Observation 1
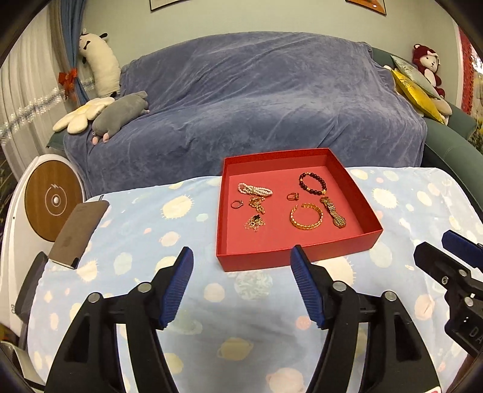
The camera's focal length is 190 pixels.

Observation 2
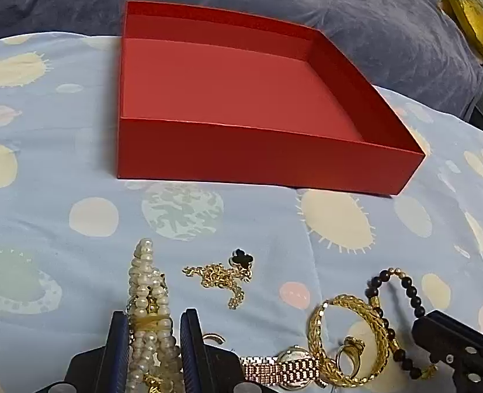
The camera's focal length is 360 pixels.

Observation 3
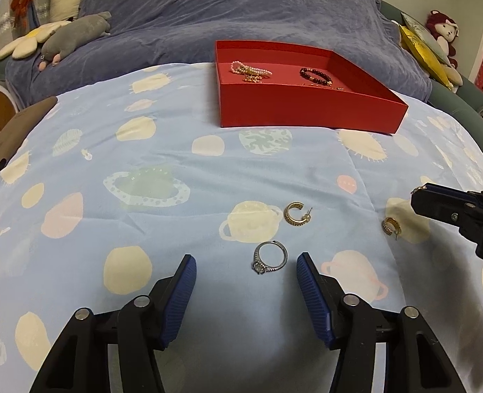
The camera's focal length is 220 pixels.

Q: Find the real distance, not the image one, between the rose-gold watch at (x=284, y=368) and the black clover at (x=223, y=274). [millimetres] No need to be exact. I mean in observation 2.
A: 63 millimetres
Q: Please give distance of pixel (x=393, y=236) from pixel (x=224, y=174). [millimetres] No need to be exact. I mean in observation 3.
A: 146 millimetres
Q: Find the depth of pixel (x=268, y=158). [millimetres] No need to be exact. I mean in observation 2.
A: 242 millimetres
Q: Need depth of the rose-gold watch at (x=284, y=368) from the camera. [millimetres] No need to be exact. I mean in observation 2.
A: 171 millimetres
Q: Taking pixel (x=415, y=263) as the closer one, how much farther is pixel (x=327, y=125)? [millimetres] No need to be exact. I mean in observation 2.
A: 90 millimetres
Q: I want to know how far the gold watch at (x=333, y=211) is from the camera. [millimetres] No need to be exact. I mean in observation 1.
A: 308 millimetres
